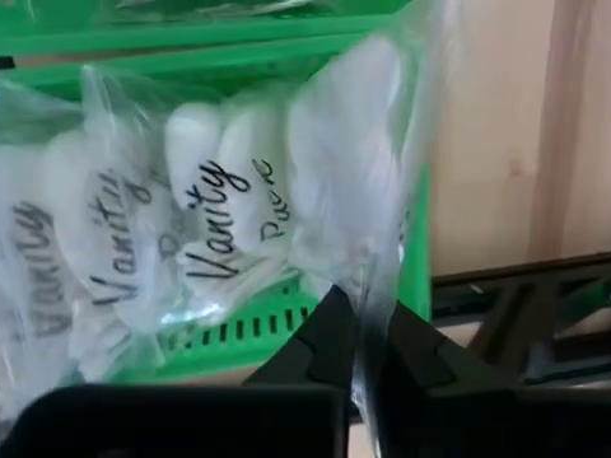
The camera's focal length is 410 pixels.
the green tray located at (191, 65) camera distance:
0.124 m
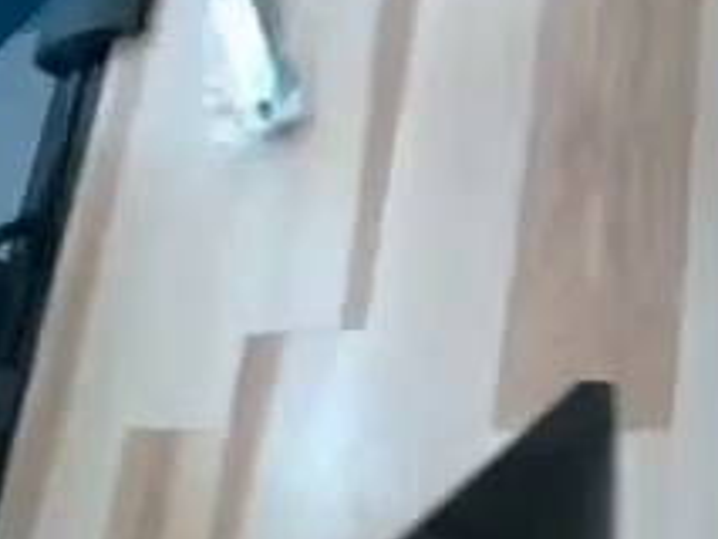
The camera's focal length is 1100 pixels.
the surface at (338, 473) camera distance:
0.278 m
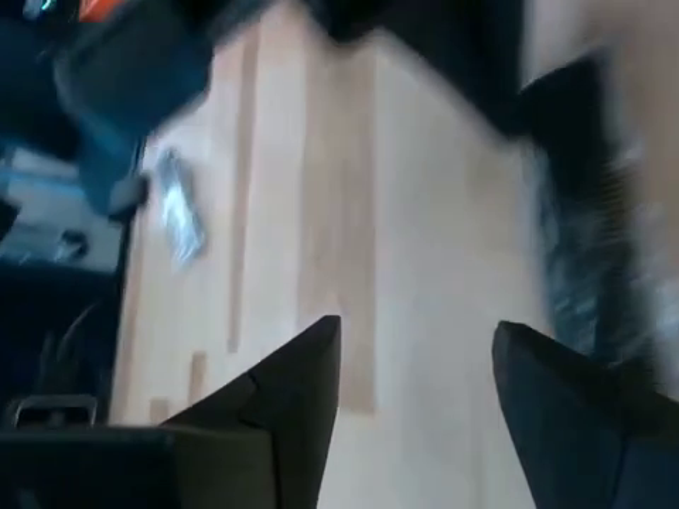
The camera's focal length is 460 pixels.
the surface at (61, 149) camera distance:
1.415 m
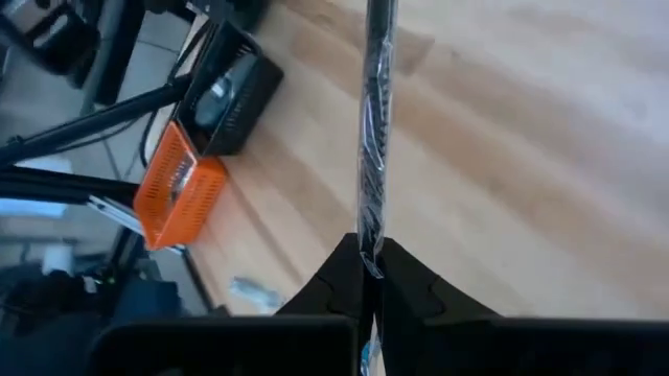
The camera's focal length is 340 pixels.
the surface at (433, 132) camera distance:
0.286 m
